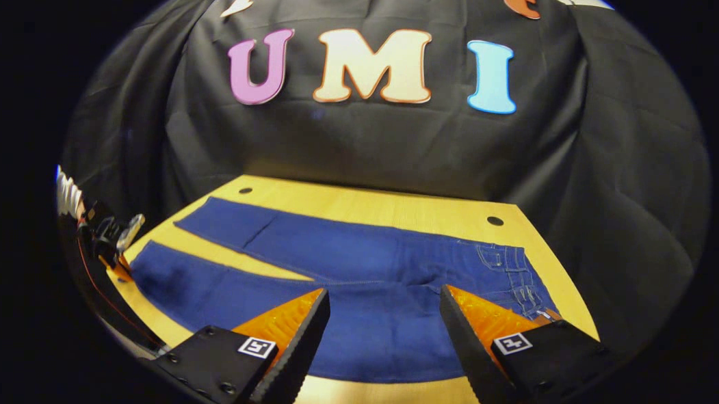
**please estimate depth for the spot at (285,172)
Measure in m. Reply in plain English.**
From where the picture was taken, the spot at (285,172) is about 0.774 meters away.

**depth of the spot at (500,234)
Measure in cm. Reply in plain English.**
The camera sees the spot at (500,234) at a depth of 52.9 centimeters.

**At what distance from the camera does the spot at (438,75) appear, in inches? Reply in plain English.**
The spot at (438,75) lies at roughly 20.5 inches from the camera.

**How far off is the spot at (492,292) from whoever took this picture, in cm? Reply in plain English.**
The distance between the lens and the spot at (492,292) is 32.2 centimeters.

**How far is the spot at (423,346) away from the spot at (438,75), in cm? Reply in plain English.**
The spot at (423,346) and the spot at (438,75) are 72.9 centimeters apart.

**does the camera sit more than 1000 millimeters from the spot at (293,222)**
Nope

